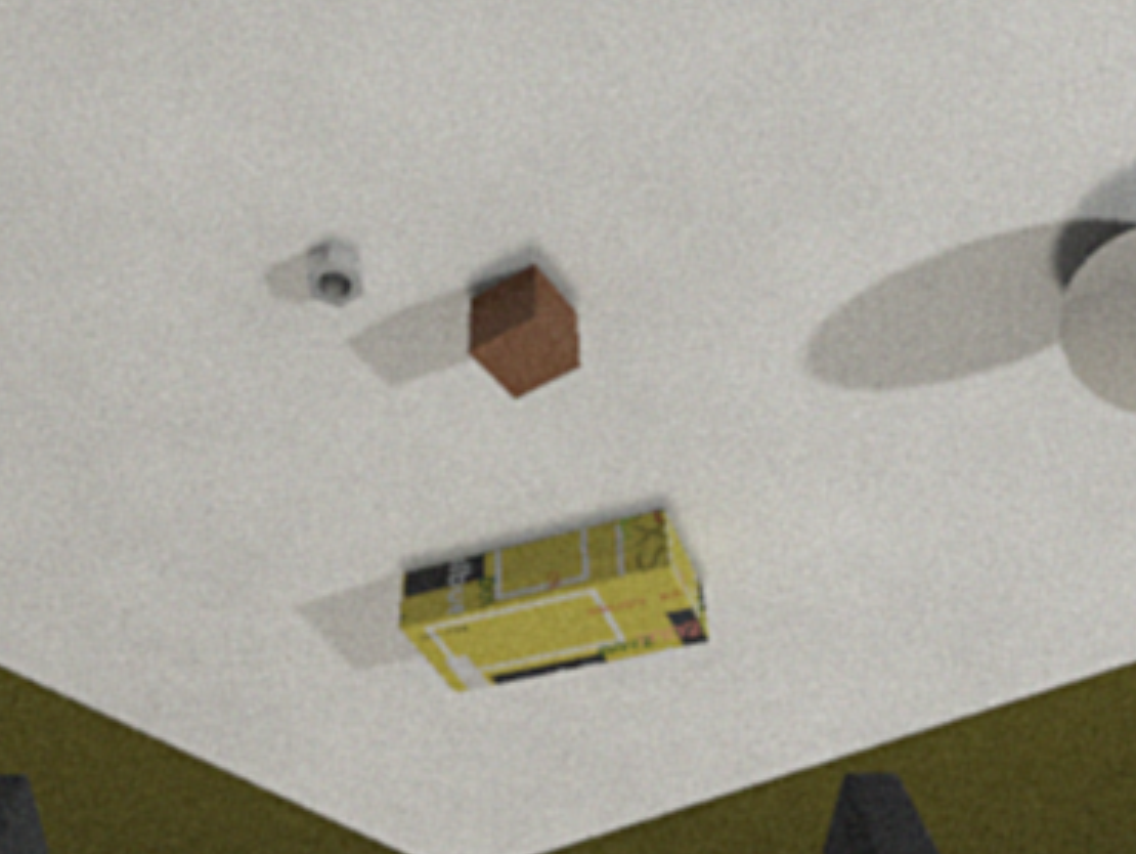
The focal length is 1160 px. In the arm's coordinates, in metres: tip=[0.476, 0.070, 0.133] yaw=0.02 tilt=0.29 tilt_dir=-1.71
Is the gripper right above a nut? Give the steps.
Nut: at (339, 262)
Where the gripper would land: (470, 80)
Offset right in the image ≈ -0.030 m
Offset up in the image ≈ -0.043 m
Image right, in the arm's axes = (cos(yaw), sin(yaw)) = (cos(0.02), sin(0.02)) = (1.000, 0.020)
Image up, in the arm's axes = (-sin(yaw), cos(yaw)) = (-0.020, 1.000)
Move = offset right × image right + offset up × image up = -0.030 × (1.000, 0.020) + (-0.043) × (-0.020, 1.000) = (-0.029, -0.044) m
Goal = tip + move = (0.476, 0.070) + (-0.029, -0.044) = (0.447, 0.026) m
Length of the move = √((-0.029)² + (-0.044)²) = 0.053 m
Lined up (within 0.02 m)? 0.053 ≥ 0.02, so no
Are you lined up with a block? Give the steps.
Block: at (523, 333)
Where the gripper would land: (470, 80)
Offset right in the image ≈ 0.014 m
Offset up in the image ≈ -0.052 m
Image right, in the arm's axes = (cos(yaw), sin(yaw)) = (cos(0.02), sin(0.02)) = (1.000, 0.020)
Image up, in the arm's axes = (-sin(yaw), cos(yaw)) = (-0.020, 1.000)
Move = offset right × image right + offset up × image up = 0.014 × (1.000, 0.020) + (-0.052) × (-0.020, 1.000) = (0.015, -0.052) m
Goal = tip + move = (0.476, 0.070) + (0.015, -0.052) = (0.491, 0.018) m
Length of the move = √(0.015² + (-0.052)²) = 0.054 m
Lined up (within 0.02 m)? 0.054 ≥ 0.02, so no
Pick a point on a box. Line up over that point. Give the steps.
Box: at (557, 603)
Where the gripper would land: (470, 80)
Offset right in the image ≈ 0.030 m
Offset up in the image ≈ -0.157 m
Image right, in the arm's axes = (cos(yaw), sin(yaw)) = (cos(0.02), sin(0.02)) = (1.000, 0.020)
Image up, in the arm's axes = (-sin(yaw), cos(yaw)) = (-0.020, 1.000)
Move = offset right × image right + offset up × image up = 0.030 × (1.000, 0.020) + (-0.157) × (-0.020, 1.000) = (0.033, -0.156) m
Goal = tip + move = (0.476, 0.070) + (0.033, -0.156) = (0.509, -0.086) m
Length of the move = √(0.033² + (-0.156)²) = 0.159 m
Lined up already (within 0.02 m)? 0.159 ≥ 0.02, so no
